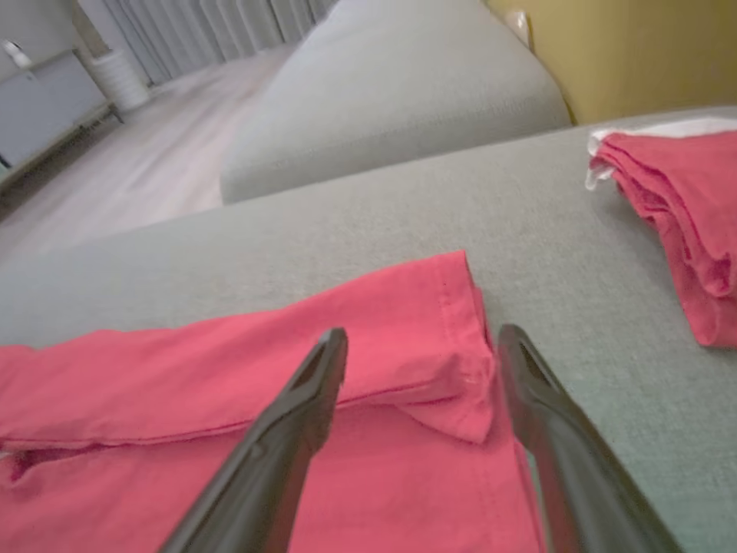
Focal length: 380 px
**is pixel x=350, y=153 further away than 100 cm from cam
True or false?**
false

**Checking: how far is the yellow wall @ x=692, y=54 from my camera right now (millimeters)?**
384 mm

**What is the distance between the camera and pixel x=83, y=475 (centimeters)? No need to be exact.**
20 cm

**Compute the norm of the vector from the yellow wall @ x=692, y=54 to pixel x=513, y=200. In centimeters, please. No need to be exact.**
34 cm

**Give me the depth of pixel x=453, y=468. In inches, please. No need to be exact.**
6 in

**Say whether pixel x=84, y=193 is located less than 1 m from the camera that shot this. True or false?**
false

